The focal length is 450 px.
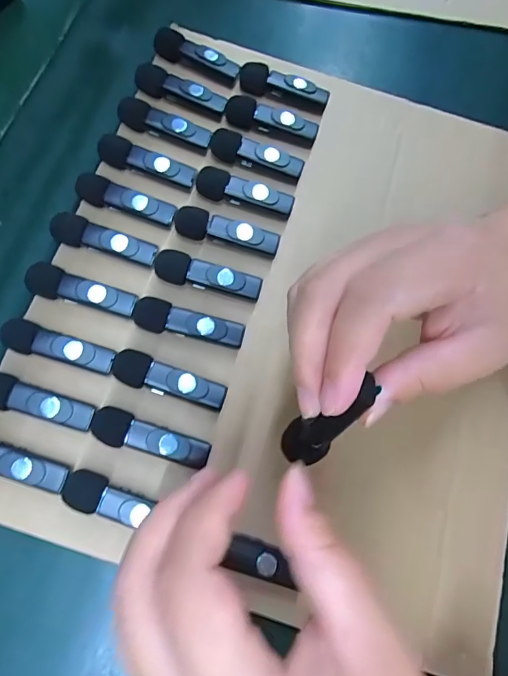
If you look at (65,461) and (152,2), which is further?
(152,2)

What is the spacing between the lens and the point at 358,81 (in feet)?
1.105

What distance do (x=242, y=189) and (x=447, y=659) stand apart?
0.283 metres

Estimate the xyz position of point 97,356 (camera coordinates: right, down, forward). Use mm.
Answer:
(-87, 10, 250)

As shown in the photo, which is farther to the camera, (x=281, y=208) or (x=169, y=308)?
(x=281, y=208)

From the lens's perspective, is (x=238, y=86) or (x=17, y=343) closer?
(x=17, y=343)

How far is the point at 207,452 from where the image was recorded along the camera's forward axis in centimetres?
24.6

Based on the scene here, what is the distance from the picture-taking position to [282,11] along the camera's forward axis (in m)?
0.344

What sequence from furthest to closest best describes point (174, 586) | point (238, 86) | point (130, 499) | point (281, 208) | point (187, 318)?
point (238, 86)
point (281, 208)
point (187, 318)
point (130, 499)
point (174, 586)

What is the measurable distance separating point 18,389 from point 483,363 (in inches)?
8.82

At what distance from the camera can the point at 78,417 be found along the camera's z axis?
24.0cm

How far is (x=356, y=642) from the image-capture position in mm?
138

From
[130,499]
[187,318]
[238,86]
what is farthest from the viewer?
[238,86]

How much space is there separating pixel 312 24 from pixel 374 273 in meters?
0.285

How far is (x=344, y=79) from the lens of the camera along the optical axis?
13.13 inches

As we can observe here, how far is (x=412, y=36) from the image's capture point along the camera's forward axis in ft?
1.193

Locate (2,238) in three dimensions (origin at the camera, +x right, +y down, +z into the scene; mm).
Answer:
(-158, -62, 277)

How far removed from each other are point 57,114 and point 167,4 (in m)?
0.124

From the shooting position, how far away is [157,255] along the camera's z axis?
271 mm

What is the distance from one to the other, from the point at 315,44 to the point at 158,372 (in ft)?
0.919

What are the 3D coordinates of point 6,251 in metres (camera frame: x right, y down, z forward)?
(-0.155, -0.054, 0.277)

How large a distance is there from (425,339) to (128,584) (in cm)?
14.3

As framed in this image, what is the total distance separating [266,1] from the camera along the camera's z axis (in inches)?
13.80
